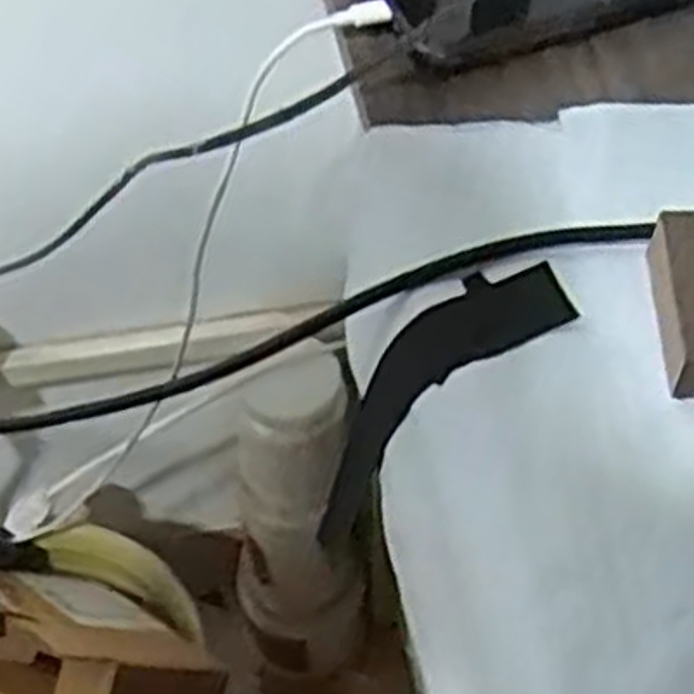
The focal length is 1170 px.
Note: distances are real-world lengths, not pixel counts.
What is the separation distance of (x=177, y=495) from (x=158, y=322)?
10.35 inches

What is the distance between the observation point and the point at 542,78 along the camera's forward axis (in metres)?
0.529

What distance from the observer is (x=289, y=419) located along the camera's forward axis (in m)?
0.799

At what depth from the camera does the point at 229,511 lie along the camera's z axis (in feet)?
3.396

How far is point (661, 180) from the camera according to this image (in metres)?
0.527

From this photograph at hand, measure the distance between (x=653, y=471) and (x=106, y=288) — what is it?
47.0 cm

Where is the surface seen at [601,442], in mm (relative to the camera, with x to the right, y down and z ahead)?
(91, 34, 411)

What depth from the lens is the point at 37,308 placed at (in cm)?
80.6

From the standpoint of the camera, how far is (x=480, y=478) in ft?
1.357

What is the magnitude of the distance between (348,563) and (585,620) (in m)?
0.609

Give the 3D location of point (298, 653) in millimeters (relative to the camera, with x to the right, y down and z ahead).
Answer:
(-45, 285, 1072)

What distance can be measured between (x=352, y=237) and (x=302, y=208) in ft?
0.109

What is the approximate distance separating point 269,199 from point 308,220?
2.6cm

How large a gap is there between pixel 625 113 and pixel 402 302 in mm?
139

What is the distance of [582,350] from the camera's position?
17.03 inches

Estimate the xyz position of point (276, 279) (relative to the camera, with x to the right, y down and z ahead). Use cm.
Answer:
(-4.3, -4.0, 73.5)

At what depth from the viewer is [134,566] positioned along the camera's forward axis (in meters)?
0.889

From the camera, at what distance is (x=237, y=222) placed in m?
0.715
